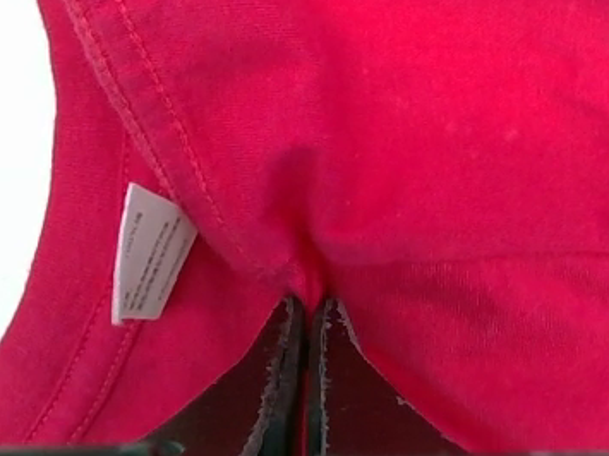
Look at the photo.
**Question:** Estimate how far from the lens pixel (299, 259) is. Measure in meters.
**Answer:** 0.144 m or so.

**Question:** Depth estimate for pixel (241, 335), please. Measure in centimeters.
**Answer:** 15.2 cm, roughly.

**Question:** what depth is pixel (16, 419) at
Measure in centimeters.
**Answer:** I'd say 15.6 cm.

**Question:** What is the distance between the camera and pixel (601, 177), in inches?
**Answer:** I'd estimate 5.5 in.

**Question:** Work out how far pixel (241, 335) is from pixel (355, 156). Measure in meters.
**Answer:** Around 0.047 m.

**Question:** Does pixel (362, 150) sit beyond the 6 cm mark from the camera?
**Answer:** Yes.

